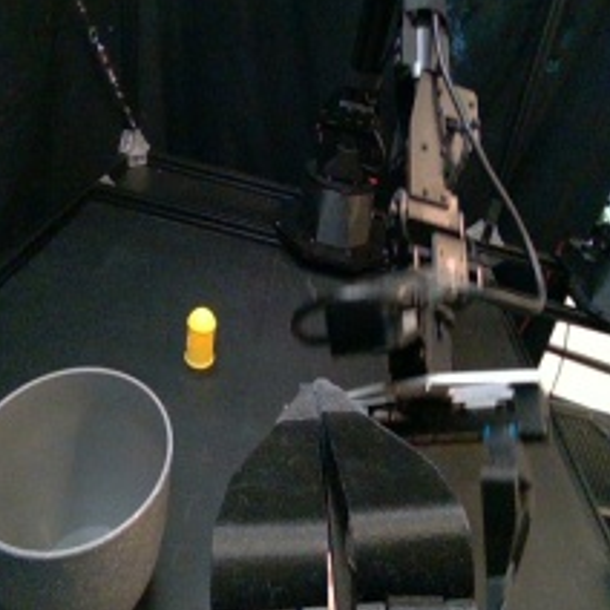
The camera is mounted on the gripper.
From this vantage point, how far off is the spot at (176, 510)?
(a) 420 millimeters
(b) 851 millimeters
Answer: a
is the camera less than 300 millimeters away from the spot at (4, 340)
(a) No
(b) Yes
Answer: a
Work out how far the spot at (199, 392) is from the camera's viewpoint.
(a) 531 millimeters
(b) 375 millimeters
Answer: a
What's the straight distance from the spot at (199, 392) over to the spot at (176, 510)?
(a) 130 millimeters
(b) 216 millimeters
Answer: a
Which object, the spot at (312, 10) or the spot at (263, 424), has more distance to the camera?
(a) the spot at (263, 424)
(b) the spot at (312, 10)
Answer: b
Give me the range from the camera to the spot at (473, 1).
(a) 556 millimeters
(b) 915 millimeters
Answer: b
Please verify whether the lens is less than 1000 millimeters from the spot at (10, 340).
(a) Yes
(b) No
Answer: a
